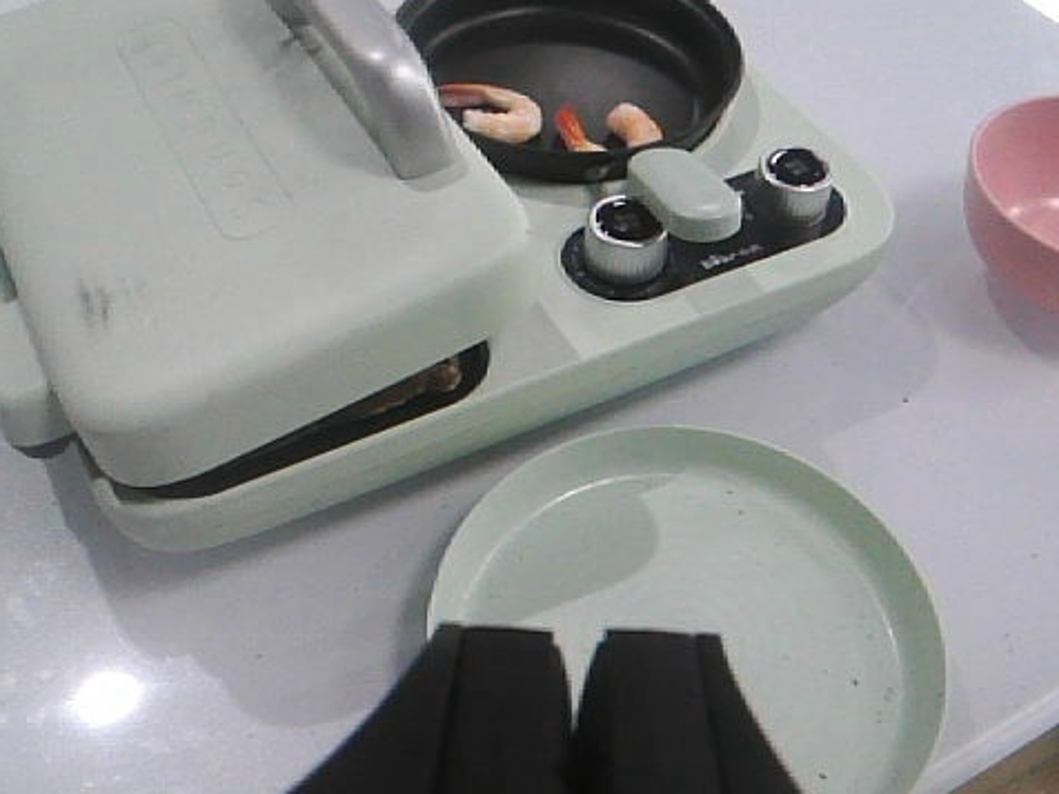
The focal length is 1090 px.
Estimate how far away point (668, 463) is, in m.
0.453
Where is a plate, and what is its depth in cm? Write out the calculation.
Location: (675, 530)
Edges: (498, 483), (941, 715)
Size in the image = √((941 − 498)² + (715 − 483)²) = 500 px
Real size ≈ 18.2 cm
Distance = focal length × real size / size in the image = 1090 × 18.2 / 500 = 39.7 cm
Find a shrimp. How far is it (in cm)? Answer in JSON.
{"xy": [501, 114], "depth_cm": 50.7}
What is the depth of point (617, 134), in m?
0.512
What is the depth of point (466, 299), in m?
0.369
